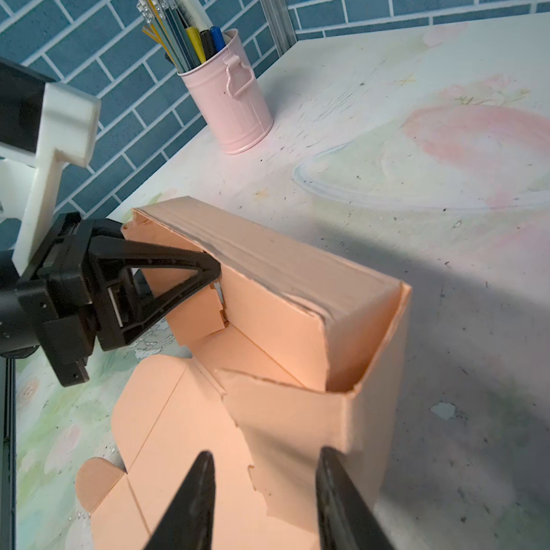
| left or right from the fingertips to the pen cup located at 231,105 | left |
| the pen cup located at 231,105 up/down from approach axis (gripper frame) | up by 0.104 m |
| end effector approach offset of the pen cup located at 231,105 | 0.423 m |
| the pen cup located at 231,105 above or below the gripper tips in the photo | above |
